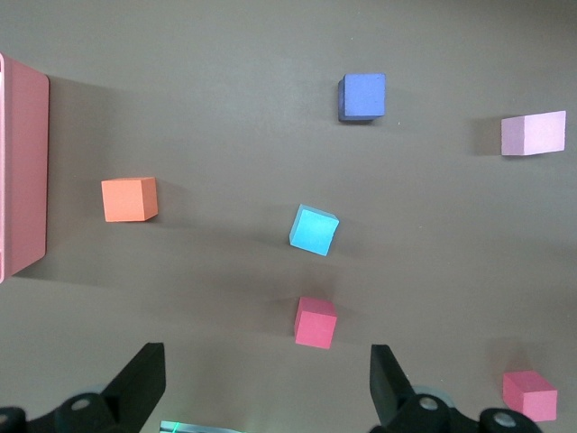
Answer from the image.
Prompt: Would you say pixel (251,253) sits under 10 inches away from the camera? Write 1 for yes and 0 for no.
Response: 0

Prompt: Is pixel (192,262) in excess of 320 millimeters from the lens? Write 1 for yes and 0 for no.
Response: 1

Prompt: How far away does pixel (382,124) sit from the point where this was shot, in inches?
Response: Approx. 22.4 inches

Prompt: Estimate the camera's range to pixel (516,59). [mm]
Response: Approx. 553 millimeters

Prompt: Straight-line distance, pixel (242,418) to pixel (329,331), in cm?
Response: Approx. 27.0 centimeters

